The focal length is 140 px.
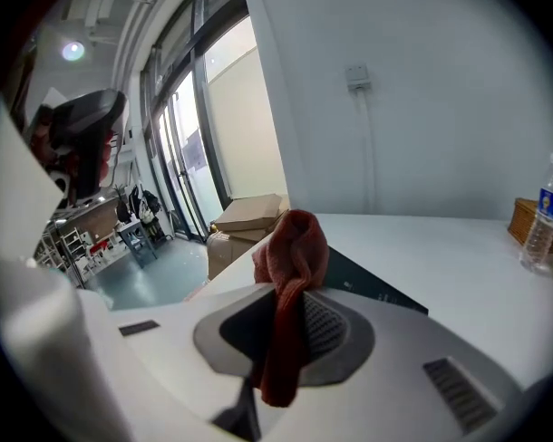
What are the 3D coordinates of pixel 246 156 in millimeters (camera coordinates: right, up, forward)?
(-261, 546, 1077)

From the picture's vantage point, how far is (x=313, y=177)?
542 mm

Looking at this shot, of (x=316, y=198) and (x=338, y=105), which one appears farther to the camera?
(x=316, y=198)

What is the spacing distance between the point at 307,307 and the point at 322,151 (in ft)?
1.771

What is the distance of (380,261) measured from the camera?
24.8cm

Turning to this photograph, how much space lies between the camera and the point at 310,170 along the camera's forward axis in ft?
1.751

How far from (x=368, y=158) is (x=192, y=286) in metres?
1.943

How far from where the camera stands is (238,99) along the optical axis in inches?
34.00

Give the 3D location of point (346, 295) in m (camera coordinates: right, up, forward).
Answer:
(0.045, -0.049, 0.076)

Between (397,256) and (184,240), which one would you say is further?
(184,240)

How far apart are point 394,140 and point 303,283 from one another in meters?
0.555

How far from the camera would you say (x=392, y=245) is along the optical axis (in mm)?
267

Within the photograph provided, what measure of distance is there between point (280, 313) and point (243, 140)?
1.216 m

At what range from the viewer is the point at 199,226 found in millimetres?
2039

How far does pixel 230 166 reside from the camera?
1.219 meters

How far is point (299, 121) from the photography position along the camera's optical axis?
0.464 meters

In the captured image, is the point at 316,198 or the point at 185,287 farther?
the point at 185,287

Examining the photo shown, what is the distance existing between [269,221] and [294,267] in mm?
406

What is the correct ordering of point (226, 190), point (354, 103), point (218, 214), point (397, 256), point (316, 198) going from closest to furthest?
1. point (397, 256)
2. point (354, 103)
3. point (316, 198)
4. point (226, 190)
5. point (218, 214)

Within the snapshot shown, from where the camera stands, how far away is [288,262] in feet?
0.336

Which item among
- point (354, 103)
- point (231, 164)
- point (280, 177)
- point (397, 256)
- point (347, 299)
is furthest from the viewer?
point (231, 164)

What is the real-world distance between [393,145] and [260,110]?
898 millimetres

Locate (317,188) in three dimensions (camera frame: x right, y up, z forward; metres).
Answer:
(0.174, 0.137, 0.554)
